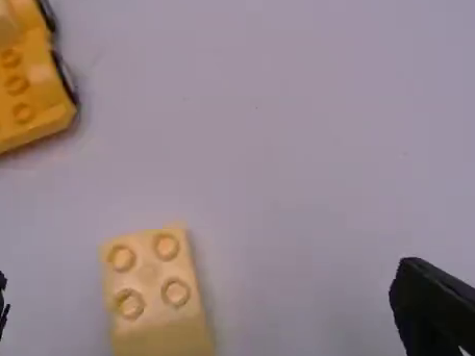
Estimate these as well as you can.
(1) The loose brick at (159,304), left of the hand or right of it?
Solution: Left
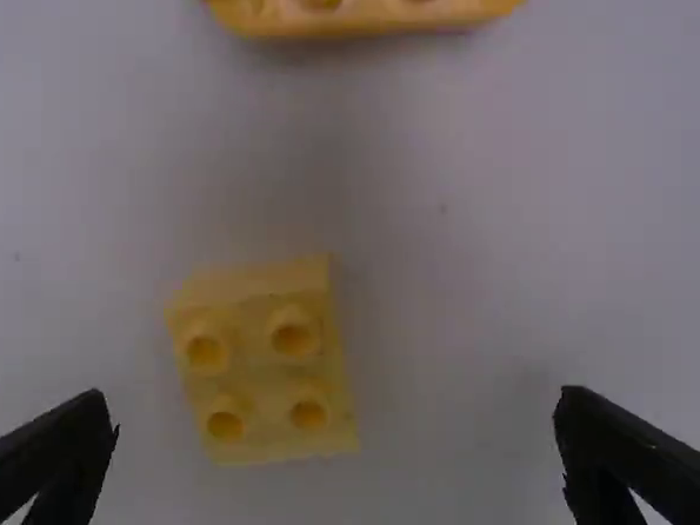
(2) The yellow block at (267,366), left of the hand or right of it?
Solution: Left
